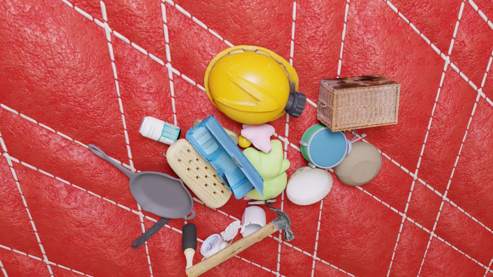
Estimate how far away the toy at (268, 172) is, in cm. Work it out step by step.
Opposite edges: (272, 139), (272, 198)
Physical size ≈ 17.0 cm
Apparent size = 198 - 139 = 59 px
Focal length ≈ 350 px
Distance from the camera = focal length * physical size / apparent size = 350 * 17.0 / 59 = 100.8 cm
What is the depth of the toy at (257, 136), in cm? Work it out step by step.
Opposite edges: (240, 132), (274, 132)
Physical size ≈ 9.2 cm
Apparent size = 274 - 240 = 34 px
Distance from the camera = focal length * physical size / apparent size = 350 * 9.2 / 34 = 94.7 cm
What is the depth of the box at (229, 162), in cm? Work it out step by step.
Opposite edges: (201, 121), (262, 194)
Physical size ≈ 24.2 cm
Apparent size = sqrt((262 - 201)^2 + (194 - 121)^2) = 95 px
Distance from the camera = focal length * physical size / apparent size = 350 * 24.2 / 95 = 89.2 cm
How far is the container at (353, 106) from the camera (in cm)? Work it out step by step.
Opposite edges: (316, 107), (399, 100)
Physical size ≈ 22.2 cm
Apparent size = sqrt((399 - 316)^2 + (107 - 100)^2) = 83 px
Distance from the camera = focal length * physical size / apparent size = 350 * 22.2 / 83 = 93.6 cm
